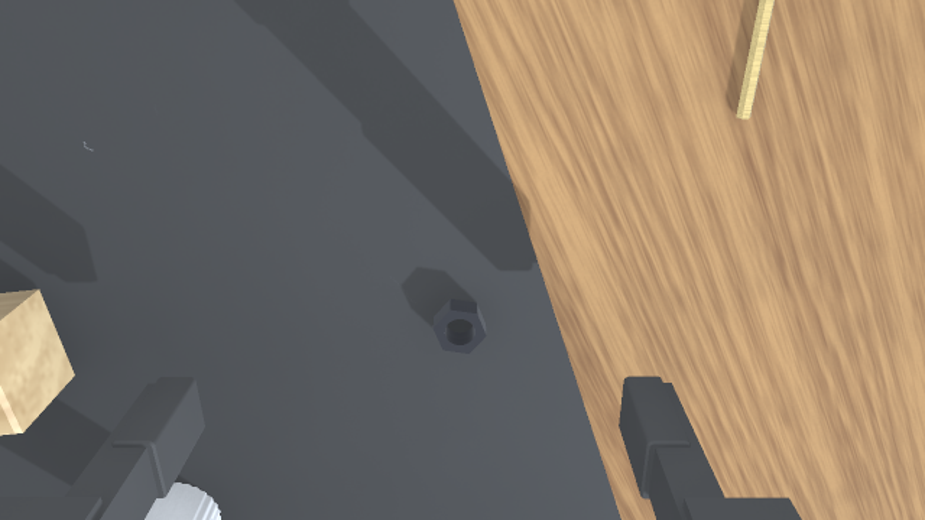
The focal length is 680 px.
<question>If I want the jaws centered on the spot at (x=151, y=181) vertically in the wrist view, how far up or down do I go, in m?</question>
<answer>up 0.05</answer>
<question>If I want the jaws centered on the spot at (x=753, y=408) vertically in the wrist view, how far up or down do I go, in m?</question>
<answer>down 0.02</answer>
<question>In this image, is the nut seen at (x=460, y=338) less than 0.01 m from the tips of the fingers?</question>
<answer>No.</answer>
<question>Is the spot at (x=438, y=370) within a radius of 0.039 m around the gripper fingertips?</question>
<answer>Yes.</answer>
<question>Estimate how far the spot at (x=753, y=408) sits to the left or right of the gripper tips. In m, please.</question>
<answer>right 0.10</answer>
<question>Estimate the left/right move needed to align the gripper with the spot at (x=151, y=181). In m, please.</question>
<answer>left 0.07</answer>
